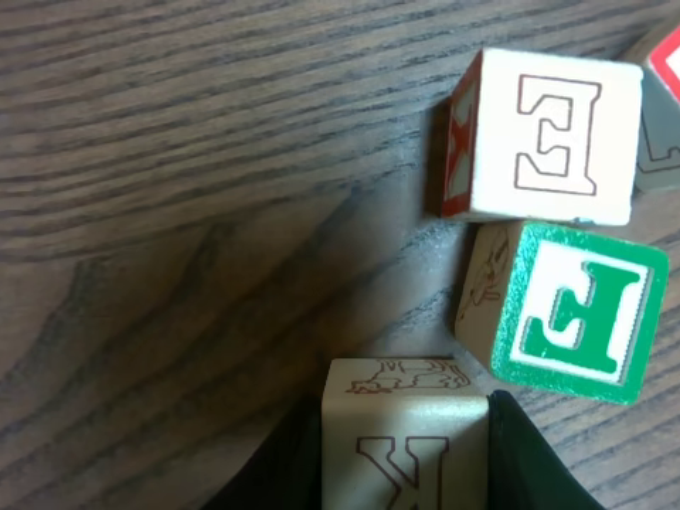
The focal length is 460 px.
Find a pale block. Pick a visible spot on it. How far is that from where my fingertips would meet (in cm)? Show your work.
Where the fingertips would meet: at (393, 419), depth: about 9.5 cm
Pale block: at (404, 405), depth: about 8.2 cm
Forward = object depth - fingertip depth = 8.2 - 9.5 = -1.3 cm
Right of the fingertips: about 0.2 cm
Down from the fingertips: about -0.7 cm
Total distance = sqrt(forward^2 + right^2 + down^2) = sqrt((-1.3)^2 + 0.2^2 + (-0.7)^2) = 1.5 cm
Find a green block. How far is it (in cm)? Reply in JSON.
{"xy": [561, 299], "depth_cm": 8.3}
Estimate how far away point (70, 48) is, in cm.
10.3
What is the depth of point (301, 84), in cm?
10.7
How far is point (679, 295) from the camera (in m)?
0.12
